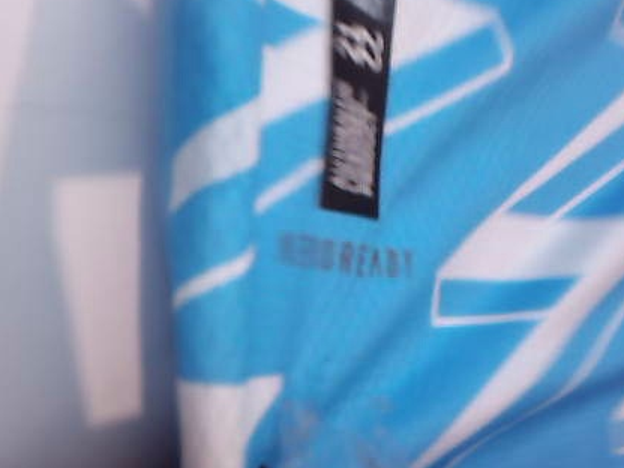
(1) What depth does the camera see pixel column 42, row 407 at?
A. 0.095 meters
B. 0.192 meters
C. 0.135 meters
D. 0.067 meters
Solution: A
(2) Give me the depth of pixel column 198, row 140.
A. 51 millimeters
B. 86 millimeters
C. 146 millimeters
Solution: B
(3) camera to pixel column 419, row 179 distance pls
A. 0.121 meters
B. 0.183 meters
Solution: A
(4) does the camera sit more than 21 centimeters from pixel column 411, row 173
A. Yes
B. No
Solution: B
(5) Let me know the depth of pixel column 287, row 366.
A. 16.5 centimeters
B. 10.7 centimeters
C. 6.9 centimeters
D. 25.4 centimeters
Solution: B
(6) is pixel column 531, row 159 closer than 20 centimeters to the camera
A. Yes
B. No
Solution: A
